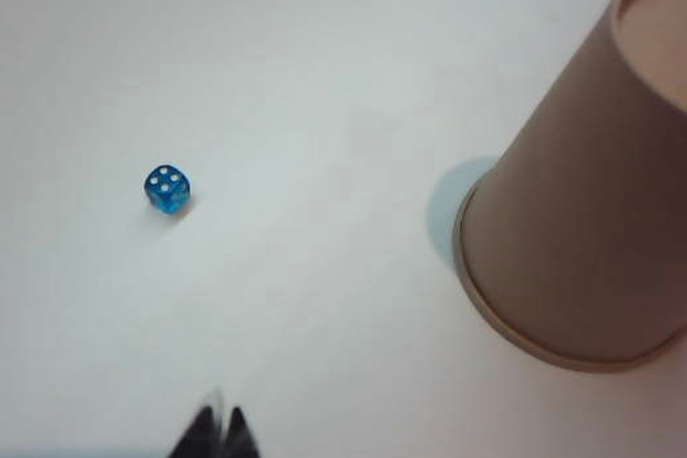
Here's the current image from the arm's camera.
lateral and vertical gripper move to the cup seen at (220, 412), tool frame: left 8 mm, then down 60 mm
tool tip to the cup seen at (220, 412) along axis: 55 mm
